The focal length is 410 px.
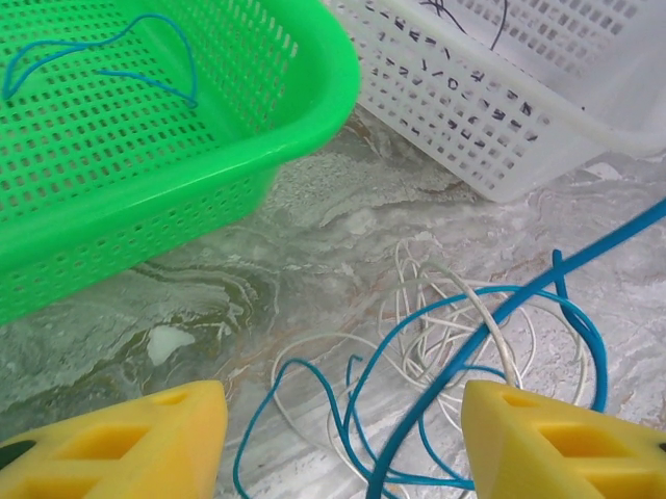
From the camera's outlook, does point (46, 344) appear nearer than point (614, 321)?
Yes

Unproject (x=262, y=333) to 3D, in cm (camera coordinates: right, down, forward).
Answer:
(-3.9, 4.3, 21.1)

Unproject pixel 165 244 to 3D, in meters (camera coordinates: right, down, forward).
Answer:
(-0.085, -0.003, 0.200)

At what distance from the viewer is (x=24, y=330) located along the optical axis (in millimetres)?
187

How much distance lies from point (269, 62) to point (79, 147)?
12.3 centimetres

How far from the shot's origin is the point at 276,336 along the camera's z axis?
0.212 m

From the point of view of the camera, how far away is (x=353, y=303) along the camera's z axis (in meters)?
0.232

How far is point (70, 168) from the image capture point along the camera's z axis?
0.230 metres

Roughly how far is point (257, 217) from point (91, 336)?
0.106 meters

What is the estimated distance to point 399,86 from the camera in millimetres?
262

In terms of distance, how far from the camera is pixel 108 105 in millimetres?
257

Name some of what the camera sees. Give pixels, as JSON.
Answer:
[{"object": "pale whitish cable", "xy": [493, 332]}, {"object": "blue cable", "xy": [520, 299]}]

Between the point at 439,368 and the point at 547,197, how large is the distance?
17.5cm

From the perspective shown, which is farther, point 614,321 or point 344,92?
point 614,321

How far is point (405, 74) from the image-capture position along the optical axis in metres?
0.249

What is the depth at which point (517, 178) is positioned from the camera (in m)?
0.254
